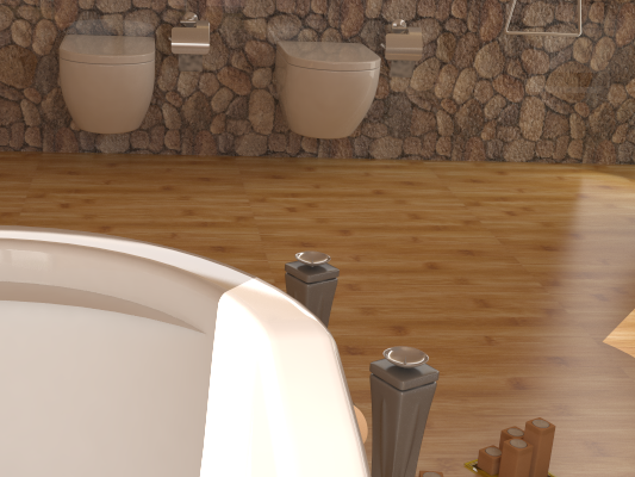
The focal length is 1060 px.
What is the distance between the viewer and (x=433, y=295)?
321 centimetres

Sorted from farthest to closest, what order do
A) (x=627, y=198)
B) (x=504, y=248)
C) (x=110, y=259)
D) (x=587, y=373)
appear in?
(x=627, y=198) > (x=504, y=248) > (x=587, y=373) > (x=110, y=259)

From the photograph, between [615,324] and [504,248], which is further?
[504,248]

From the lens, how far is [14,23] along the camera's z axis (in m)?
4.26

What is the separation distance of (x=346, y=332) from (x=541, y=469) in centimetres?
80

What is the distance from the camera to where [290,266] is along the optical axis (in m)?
2.03

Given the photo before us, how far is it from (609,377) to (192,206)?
5.60 feet

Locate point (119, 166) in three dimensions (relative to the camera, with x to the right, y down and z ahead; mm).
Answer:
(-821, -300, 4339)

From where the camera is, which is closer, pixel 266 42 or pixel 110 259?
pixel 110 259

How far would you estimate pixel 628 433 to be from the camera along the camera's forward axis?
8.12ft

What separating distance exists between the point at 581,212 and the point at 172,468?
3065 mm

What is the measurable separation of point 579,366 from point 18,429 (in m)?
1.76

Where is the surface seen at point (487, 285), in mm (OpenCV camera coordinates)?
(521, 145, 3317)

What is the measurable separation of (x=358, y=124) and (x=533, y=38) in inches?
35.9

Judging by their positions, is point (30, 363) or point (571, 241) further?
point (571, 241)

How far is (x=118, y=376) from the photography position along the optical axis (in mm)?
1369

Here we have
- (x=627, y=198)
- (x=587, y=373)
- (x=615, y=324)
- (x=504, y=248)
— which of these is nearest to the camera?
(x=587, y=373)

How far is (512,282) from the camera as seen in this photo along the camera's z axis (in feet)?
11.0

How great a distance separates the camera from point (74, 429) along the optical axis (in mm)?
1401

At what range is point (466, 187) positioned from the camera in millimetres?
4372

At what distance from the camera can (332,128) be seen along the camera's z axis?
4.22m

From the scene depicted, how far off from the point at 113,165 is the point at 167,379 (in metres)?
3.13

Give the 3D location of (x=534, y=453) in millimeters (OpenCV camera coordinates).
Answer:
(443, 443, 2220)
